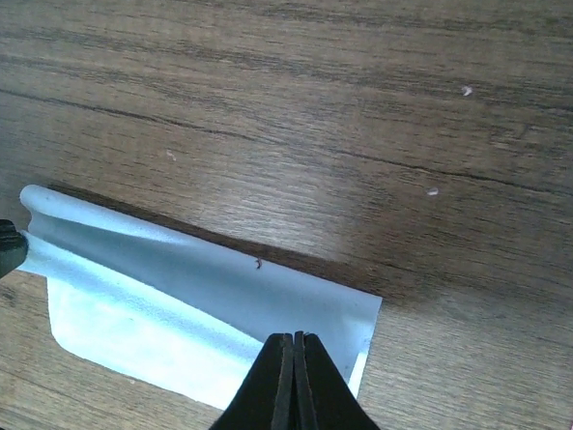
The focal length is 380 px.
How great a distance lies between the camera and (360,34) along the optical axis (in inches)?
3.96

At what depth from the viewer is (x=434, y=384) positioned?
0.121 meters

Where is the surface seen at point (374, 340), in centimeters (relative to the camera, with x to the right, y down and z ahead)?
(2.9, 4.1, 12.3)

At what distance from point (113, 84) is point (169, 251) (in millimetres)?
60

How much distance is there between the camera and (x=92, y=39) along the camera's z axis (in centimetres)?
12.4

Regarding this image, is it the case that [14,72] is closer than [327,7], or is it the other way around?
[327,7]

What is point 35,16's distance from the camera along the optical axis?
0.129 meters

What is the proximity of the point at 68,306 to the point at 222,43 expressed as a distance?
126mm

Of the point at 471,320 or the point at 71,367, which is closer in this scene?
the point at 471,320

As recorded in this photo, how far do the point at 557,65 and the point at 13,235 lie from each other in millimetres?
177

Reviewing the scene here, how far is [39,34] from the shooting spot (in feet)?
0.427

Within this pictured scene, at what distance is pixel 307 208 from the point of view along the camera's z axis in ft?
0.386

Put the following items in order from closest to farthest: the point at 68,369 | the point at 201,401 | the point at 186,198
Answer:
the point at 186,198
the point at 201,401
the point at 68,369

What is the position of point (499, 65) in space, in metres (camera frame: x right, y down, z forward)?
(0.053, -0.037, 0.093)

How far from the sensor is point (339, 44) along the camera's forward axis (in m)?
0.103

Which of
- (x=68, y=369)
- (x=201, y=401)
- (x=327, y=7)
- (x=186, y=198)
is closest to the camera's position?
(x=327, y=7)

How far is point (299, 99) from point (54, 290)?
13.1 cm

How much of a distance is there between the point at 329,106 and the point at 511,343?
3.46 inches

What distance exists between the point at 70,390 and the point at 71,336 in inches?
1.29

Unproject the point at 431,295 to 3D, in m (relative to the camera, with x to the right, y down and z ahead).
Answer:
(0.044, 0.024, 0.113)

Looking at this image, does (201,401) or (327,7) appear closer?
(327,7)

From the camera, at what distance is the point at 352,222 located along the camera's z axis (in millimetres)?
115

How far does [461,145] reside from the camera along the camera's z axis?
100 millimetres
